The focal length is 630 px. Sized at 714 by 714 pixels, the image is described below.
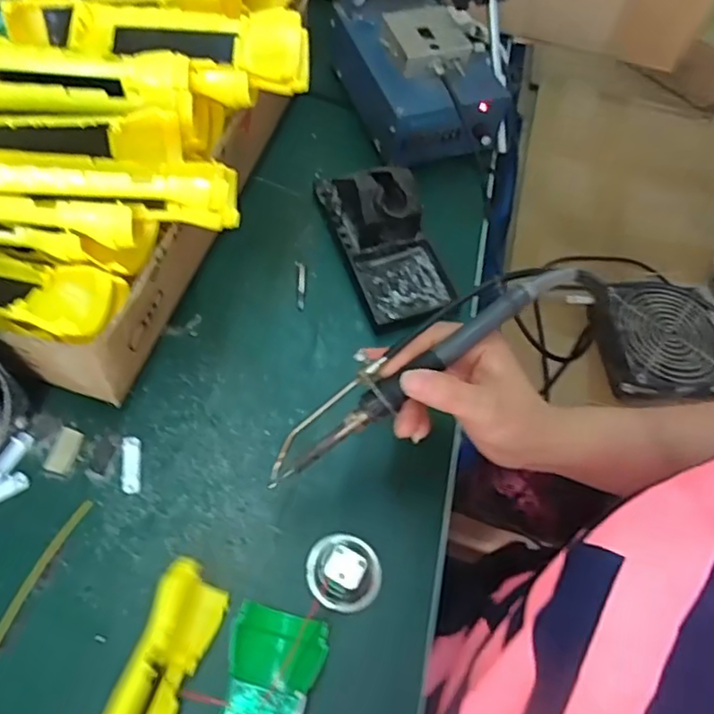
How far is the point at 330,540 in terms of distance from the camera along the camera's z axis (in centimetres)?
42.0

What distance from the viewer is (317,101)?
631mm

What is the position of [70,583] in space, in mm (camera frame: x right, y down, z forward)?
(-177, 137, 393)

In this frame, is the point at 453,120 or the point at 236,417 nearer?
the point at 236,417

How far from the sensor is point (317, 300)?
0.51 metres

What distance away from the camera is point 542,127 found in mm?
872

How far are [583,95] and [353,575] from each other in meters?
0.79

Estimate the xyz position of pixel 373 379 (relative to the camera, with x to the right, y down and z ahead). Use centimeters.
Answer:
(0.9, 1.2, 37.2)

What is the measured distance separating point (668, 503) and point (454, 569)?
0.30m

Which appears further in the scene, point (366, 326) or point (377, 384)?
point (366, 326)

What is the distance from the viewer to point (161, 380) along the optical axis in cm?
46.4

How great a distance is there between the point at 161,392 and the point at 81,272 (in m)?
0.11

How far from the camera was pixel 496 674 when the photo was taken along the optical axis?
0.29m

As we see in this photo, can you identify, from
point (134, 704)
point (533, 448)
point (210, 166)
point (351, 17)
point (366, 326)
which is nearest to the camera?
point (134, 704)

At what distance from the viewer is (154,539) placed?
0.41 meters

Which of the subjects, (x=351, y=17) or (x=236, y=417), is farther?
(x=351, y=17)

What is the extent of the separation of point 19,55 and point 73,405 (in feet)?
0.81

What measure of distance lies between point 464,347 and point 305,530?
0.17 meters

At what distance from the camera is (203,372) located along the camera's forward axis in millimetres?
469

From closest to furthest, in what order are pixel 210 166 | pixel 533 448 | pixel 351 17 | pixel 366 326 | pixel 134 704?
pixel 134 704 → pixel 533 448 → pixel 210 166 → pixel 366 326 → pixel 351 17

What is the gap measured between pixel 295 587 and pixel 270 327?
190mm

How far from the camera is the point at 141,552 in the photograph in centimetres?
40.6

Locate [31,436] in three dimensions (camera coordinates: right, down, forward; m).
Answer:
(-0.226, 0.054, 0.432)
